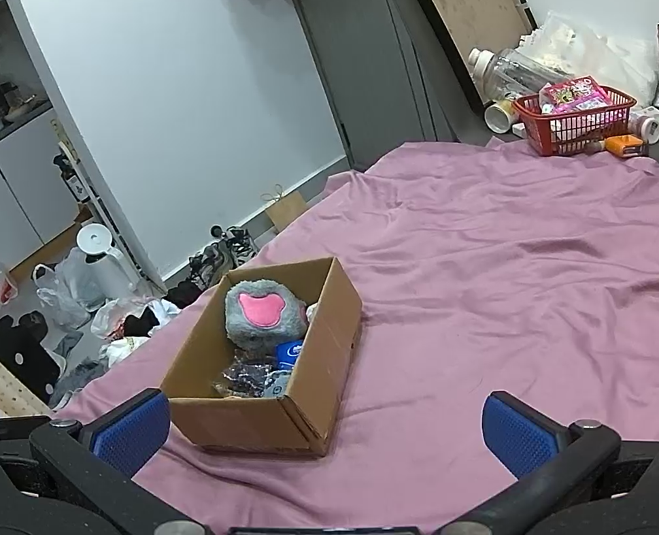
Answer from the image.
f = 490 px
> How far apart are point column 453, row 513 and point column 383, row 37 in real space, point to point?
149.2 centimetres
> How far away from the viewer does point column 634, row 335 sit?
40.9 centimetres
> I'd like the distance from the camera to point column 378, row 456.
41.9 centimetres
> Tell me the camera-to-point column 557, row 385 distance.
39.8 centimetres
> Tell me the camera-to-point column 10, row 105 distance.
224.2 centimetres
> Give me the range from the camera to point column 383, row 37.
148.7 centimetres
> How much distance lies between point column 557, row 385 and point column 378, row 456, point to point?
17.6 centimetres
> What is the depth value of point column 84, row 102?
132.9 centimetres
